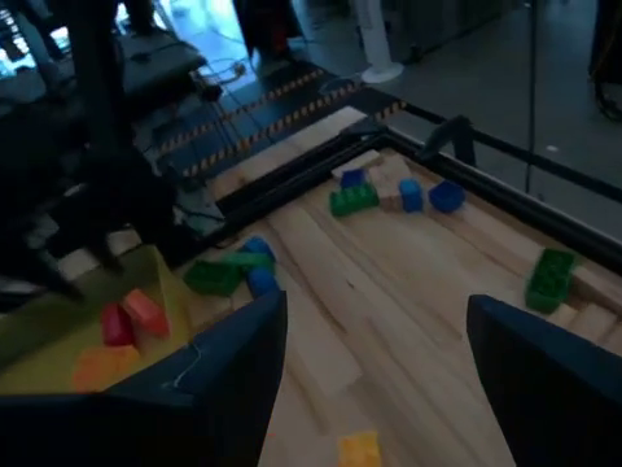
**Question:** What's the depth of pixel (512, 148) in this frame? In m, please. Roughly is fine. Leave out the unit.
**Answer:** 1.91

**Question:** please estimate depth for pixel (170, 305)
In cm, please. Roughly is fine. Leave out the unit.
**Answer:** 46

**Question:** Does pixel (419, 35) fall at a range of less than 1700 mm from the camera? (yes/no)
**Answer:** no

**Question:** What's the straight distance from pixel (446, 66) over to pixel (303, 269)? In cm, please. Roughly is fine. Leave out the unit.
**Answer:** 266

